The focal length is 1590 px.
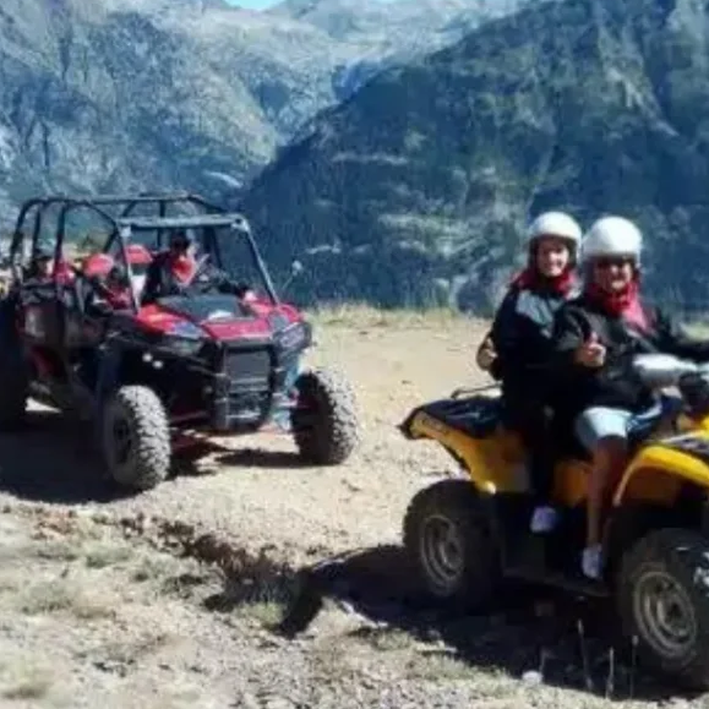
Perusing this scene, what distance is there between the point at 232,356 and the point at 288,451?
1.54m

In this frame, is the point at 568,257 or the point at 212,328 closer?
the point at 568,257

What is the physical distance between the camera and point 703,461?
23.0ft

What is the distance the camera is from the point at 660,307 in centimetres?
832

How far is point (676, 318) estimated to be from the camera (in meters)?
8.66

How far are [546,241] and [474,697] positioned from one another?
7.82 ft

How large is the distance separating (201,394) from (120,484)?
948mm

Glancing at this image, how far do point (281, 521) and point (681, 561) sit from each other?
158 inches

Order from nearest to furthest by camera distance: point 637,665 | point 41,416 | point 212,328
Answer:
point 637,665 → point 212,328 → point 41,416

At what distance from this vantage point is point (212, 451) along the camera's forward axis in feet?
42.3

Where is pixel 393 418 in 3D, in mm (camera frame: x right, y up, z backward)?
(369, -598, -14887)

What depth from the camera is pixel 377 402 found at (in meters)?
15.8

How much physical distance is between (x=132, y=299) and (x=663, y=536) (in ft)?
20.7

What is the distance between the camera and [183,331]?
11.9m

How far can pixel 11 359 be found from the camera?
13.6 metres

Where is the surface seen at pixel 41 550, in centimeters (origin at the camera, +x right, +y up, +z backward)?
(-200, -125, -1025)

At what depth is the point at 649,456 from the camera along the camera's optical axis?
7.22 metres

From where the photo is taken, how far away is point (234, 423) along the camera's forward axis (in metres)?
11.9

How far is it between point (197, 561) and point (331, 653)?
2.13m

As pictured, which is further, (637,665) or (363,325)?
(363,325)

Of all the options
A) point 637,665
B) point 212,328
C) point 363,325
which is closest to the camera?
point 637,665

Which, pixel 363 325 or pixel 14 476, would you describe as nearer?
pixel 14 476

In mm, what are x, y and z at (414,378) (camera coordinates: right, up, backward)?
(653, -267, -17237)
